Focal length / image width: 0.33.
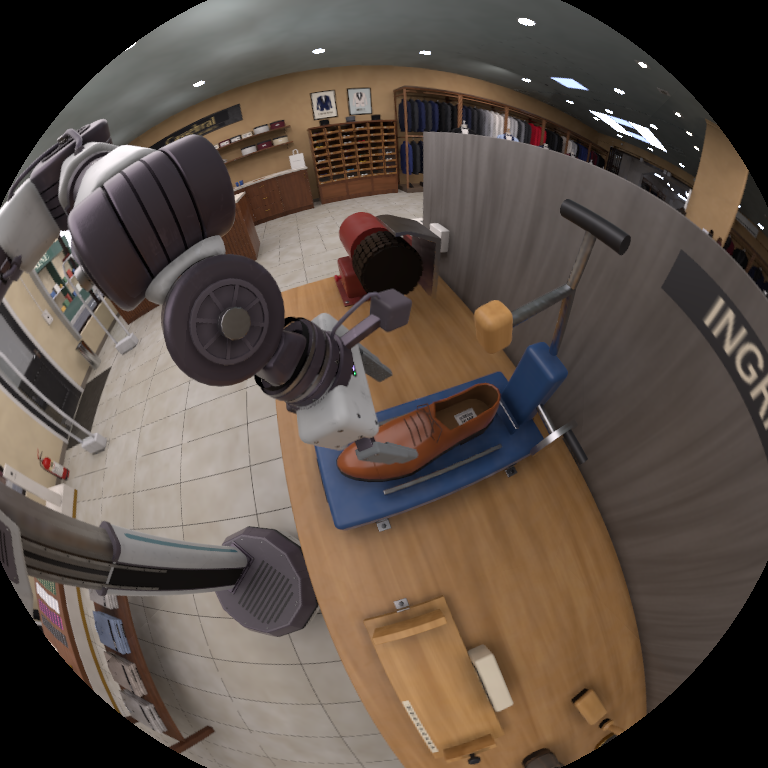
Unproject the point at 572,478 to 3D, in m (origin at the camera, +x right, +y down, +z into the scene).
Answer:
(0.423, 0.212, 0.435)

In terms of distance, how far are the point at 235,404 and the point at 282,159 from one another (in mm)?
4990

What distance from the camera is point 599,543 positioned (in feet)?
1.10

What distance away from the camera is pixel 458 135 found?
1.370 feet

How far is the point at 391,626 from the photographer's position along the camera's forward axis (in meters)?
0.29

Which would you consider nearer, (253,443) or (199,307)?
(199,307)

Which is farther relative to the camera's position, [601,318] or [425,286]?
[425,286]

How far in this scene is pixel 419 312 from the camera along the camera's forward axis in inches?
29.57

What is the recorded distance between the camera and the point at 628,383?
29.0 centimetres

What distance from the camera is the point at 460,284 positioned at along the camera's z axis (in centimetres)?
75.4

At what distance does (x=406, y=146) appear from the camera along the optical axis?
134.87 inches

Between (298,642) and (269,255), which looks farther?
(269,255)

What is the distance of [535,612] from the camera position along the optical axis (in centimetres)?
28.6

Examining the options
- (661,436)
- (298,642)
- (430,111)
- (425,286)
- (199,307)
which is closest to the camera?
(199,307)

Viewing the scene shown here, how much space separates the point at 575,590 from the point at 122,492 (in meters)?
2.66

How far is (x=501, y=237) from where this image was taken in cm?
48.9

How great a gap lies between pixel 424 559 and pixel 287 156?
5.95 metres

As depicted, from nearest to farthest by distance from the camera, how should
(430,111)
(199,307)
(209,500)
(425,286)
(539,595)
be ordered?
(199,307) → (539,595) → (425,286) → (209,500) → (430,111)

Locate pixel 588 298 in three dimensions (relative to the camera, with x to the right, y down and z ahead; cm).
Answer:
(36.1, -15.1, 33.0)

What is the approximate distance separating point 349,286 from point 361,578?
77.3 centimetres

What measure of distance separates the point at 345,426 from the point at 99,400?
3.72m

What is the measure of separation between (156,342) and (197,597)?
103.84 inches

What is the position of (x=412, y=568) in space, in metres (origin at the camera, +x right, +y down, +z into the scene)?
(0.052, 0.334, 0.376)
